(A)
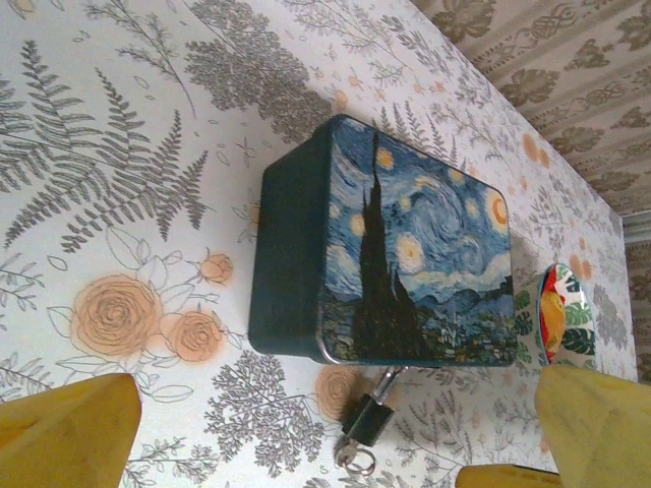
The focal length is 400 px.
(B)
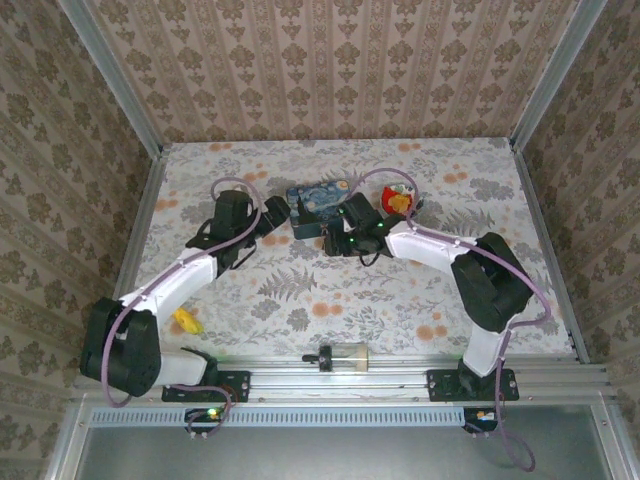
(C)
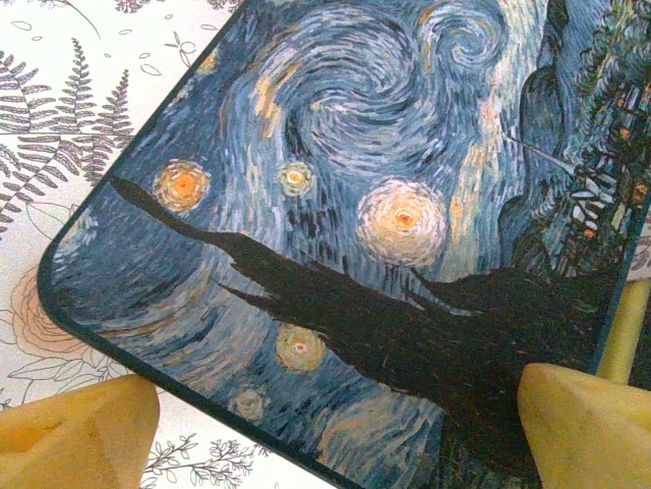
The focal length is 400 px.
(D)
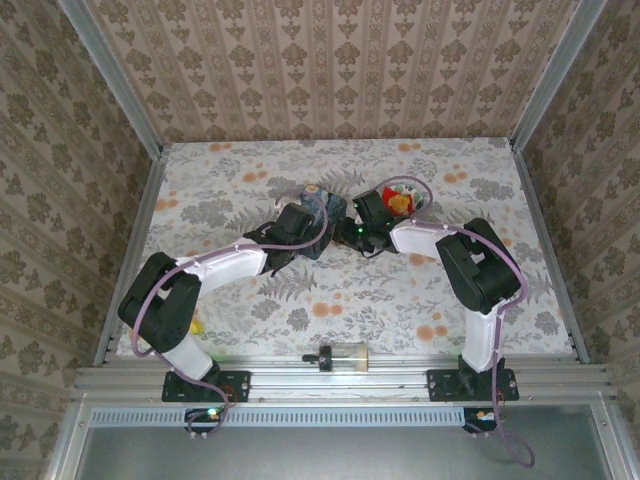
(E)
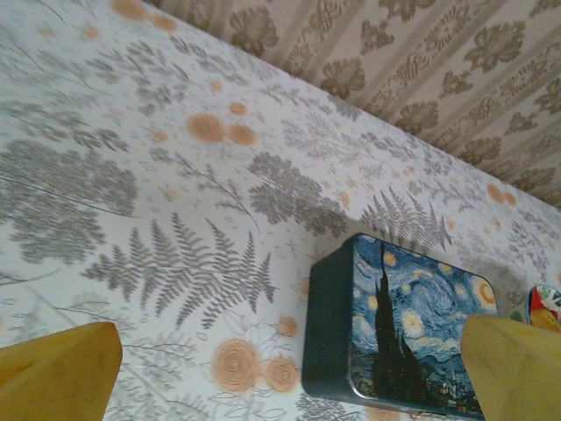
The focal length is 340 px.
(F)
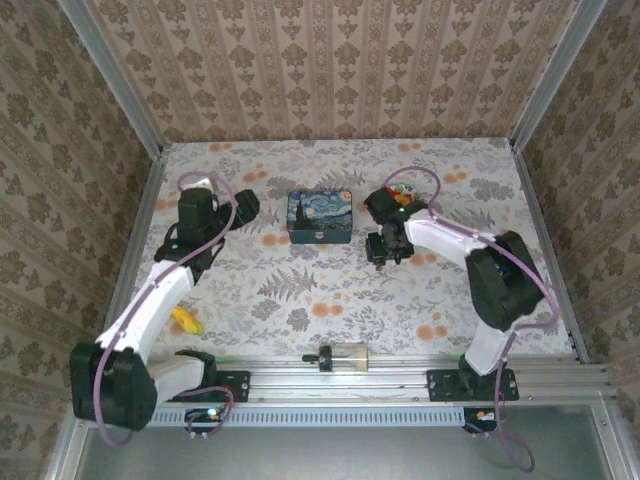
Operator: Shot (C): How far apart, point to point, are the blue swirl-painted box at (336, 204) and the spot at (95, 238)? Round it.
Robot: 6 centimeters.
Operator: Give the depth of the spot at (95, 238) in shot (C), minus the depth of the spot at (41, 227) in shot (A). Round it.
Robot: -8 centimeters.
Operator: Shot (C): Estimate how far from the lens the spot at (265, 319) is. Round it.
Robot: 10 centimeters.
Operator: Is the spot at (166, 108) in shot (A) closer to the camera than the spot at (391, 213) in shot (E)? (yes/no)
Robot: Yes.
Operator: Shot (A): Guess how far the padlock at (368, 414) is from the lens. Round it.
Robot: 25 centimeters.
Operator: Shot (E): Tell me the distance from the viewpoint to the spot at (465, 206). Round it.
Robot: 53 centimeters.
